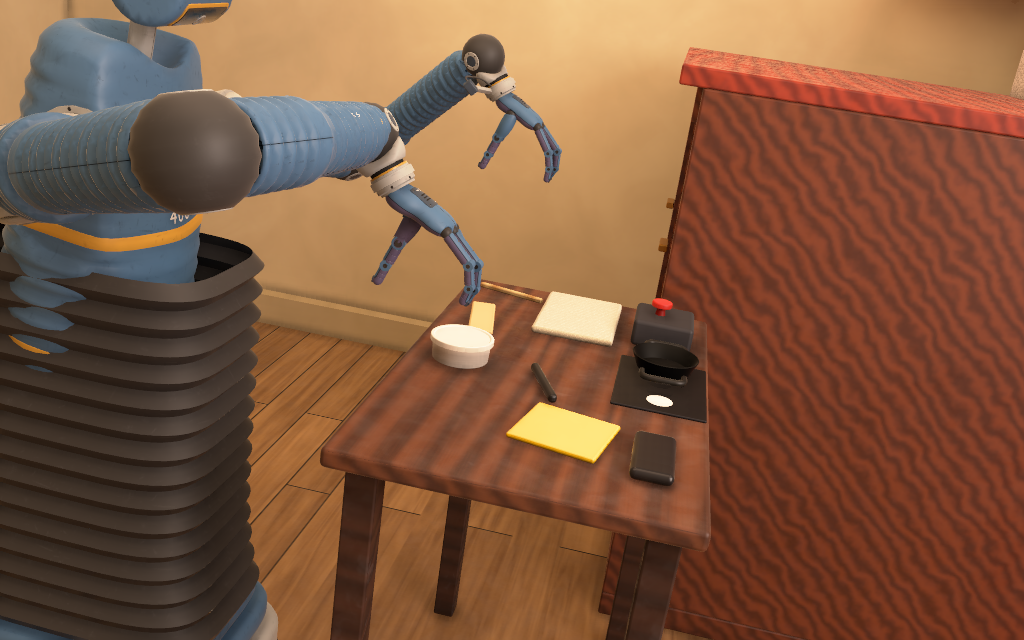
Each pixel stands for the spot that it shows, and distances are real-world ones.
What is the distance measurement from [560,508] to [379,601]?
118.2cm

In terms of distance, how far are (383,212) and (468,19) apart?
2.578 feet

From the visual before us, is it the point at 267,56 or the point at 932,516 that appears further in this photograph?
the point at 267,56

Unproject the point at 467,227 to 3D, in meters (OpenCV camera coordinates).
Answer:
(-0.169, -0.351, 3.552)

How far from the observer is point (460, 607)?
2.213m

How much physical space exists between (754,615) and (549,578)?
50.8cm

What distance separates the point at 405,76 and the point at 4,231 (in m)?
2.173

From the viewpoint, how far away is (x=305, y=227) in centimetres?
367.8

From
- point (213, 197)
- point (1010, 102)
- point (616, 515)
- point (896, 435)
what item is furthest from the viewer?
point (1010, 102)

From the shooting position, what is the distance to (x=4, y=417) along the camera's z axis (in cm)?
149.2

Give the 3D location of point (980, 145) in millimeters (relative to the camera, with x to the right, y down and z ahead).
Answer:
(896, -334, 1793)

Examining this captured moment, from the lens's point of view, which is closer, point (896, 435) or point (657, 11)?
point (896, 435)

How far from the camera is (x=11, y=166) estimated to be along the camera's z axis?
1.075m

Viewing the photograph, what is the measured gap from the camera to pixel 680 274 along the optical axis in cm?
197.8

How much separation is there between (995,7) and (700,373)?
2.143m

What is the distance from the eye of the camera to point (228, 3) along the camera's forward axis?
4.796ft

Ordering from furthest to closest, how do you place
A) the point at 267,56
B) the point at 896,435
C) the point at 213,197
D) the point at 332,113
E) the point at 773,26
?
the point at 267,56 → the point at 773,26 → the point at 896,435 → the point at 332,113 → the point at 213,197

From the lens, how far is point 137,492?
149.8 cm

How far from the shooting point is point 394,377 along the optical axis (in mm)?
1432

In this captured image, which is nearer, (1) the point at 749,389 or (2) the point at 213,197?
(2) the point at 213,197

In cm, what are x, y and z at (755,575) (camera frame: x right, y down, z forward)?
(56.0, 58.8, 215.6)

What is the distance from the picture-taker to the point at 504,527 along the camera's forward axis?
8.431ft

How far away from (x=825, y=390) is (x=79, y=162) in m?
1.561
